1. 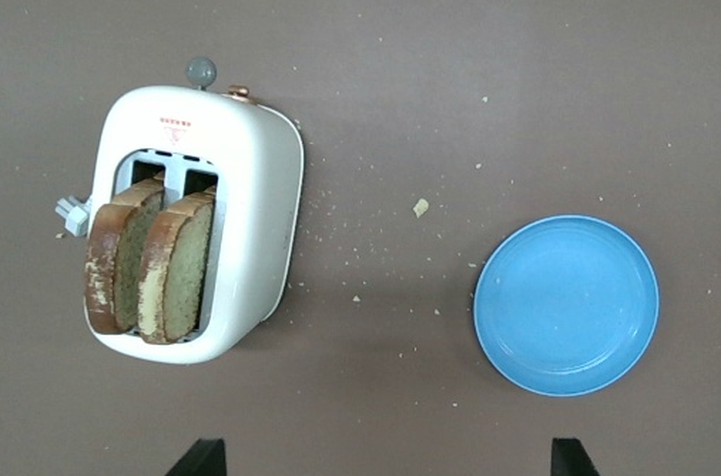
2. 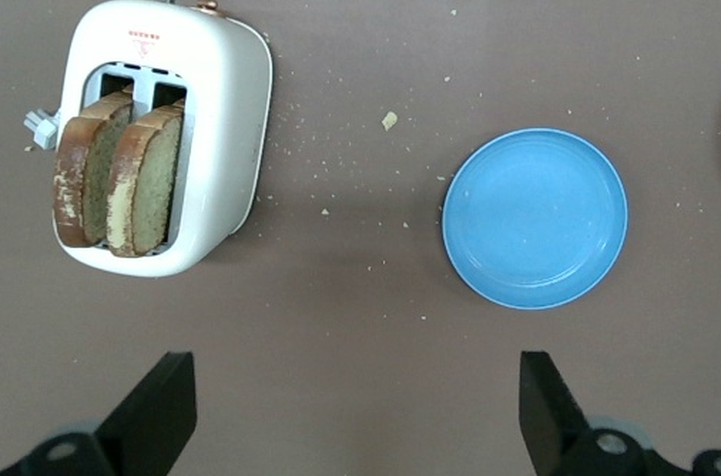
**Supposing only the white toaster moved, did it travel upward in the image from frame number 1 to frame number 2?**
yes

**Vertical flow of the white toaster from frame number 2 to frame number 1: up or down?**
down

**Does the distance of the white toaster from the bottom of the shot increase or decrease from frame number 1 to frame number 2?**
increase

